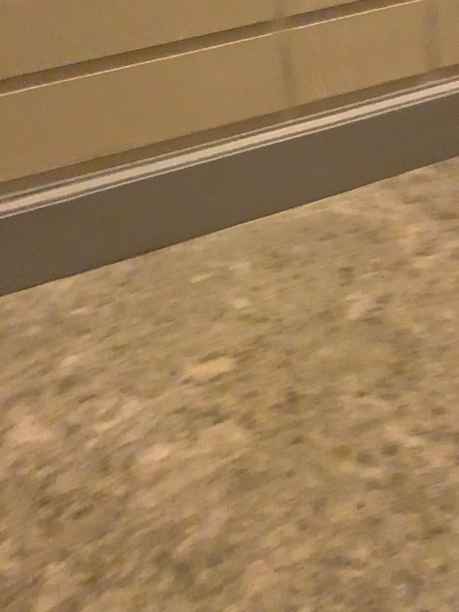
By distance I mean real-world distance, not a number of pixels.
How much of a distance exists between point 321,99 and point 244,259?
735 mm

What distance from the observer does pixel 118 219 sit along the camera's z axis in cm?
264

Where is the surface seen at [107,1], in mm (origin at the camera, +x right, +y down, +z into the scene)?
(-375, -937, 2399)

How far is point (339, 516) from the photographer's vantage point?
4.69 ft

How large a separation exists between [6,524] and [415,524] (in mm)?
808

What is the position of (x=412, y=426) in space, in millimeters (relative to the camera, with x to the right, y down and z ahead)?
(389, 256, 1626)

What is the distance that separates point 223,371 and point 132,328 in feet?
1.29

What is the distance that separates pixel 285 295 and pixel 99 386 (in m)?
0.60

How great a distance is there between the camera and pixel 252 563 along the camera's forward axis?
1365mm

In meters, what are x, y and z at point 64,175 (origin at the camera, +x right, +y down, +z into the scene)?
(-0.54, -0.43, 2.56)

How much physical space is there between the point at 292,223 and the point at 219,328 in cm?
72

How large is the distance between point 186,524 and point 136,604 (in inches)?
7.6

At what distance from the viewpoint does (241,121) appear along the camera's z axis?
2.72m

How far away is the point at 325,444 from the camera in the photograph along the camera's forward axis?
1.62 metres

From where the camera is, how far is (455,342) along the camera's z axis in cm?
187

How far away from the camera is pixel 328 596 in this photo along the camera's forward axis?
1272 millimetres

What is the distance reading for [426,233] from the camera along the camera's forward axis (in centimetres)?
245

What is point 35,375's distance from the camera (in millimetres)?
2061
